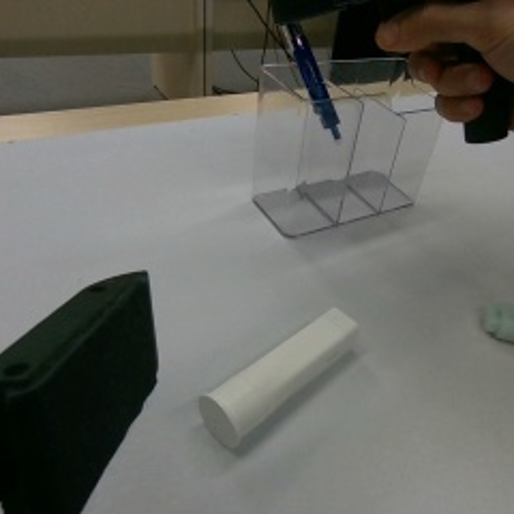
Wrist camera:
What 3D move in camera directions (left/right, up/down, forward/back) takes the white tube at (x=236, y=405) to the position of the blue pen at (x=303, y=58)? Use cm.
right by 2.5 cm, up by 18.0 cm and forward by 7.5 cm

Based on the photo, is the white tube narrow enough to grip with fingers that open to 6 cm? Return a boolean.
true

